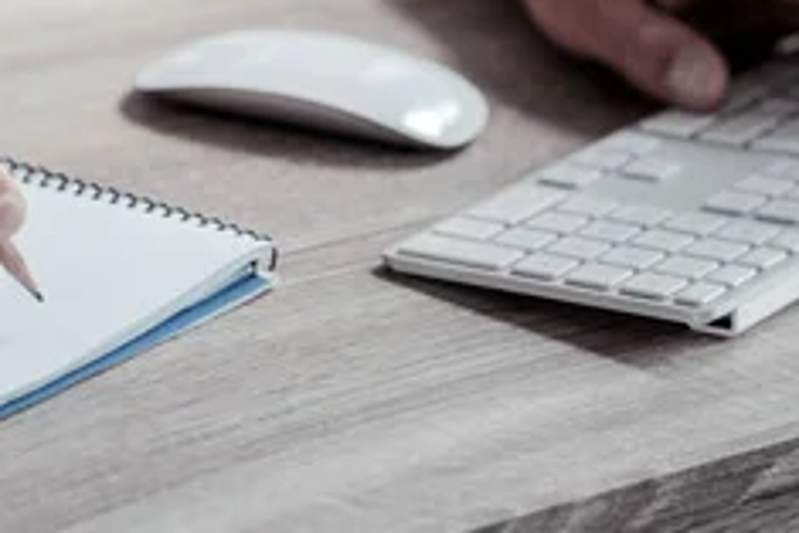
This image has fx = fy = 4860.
Question: Along the viewing direction, how far away is the keyboard key at (464,252)? Answer in a sentence.
Answer: The keyboard key at (464,252) appears at a camera distance of 4.5 ft.

Question: Along the viewing direction, how far away is the white computer mouse? Answer in a sentence.
Answer: The white computer mouse appears at a camera distance of 4.8 ft.

Question: Along the viewing direction, how far away is the surface at (103,212)? Answer in a sentence.
Answer: The surface at (103,212) appears at a camera distance of 4.5 ft.

